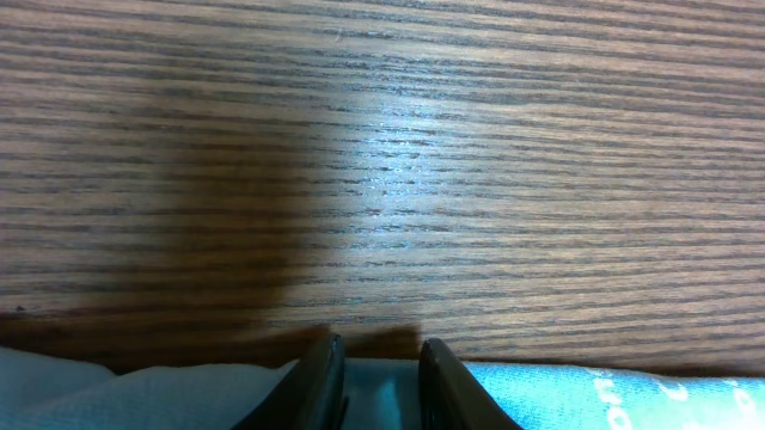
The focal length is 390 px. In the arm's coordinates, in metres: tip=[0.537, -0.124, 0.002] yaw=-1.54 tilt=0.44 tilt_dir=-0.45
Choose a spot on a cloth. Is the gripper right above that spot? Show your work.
Cloth: at (60, 393)
Going straight down, the gripper lands at: (375, 343)
Offset right in the picture ≈ -0.068 m
Offset up in the picture ≈ -0.002 m
Picture right, in the arm's axes = (cos(yaw), sin(yaw)) = (cos(-1.54), sin(-1.54)) = (0.031, -1.000)
Picture up, in the arm's axes = (-sin(yaw), cos(yaw)) = (1.000, 0.031)
Move = offset right × picture right + offset up × picture up = -0.068 × (0.031, -1.000) + (-0.002) × (1.000, 0.031) = (-0.004, 0.068) m
Goal = tip + move = (0.537, -0.124) + (-0.004, 0.068) = (0.533, -0.056) m
Distance to move = √((-0.004)² + 0.068²) = 0.068 m
Lined up (within 0.02 m)? 0.068 ≥ 0.02, so no
